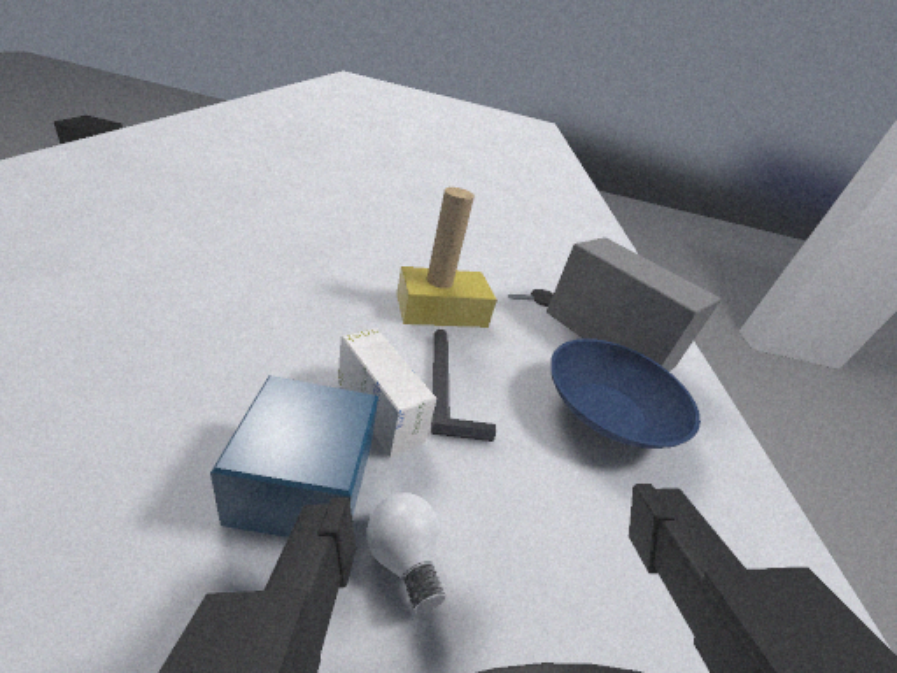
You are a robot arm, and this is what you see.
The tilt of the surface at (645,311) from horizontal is 90 deg.
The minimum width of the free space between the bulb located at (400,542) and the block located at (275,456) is 7 mm.
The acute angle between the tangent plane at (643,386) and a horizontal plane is 41 deg.
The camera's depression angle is 36 deg.
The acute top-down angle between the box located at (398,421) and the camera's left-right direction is 54 deg.
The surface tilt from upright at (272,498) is 0 deg.
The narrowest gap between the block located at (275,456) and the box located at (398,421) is 5 mm.
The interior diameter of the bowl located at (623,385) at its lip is 83 mm.
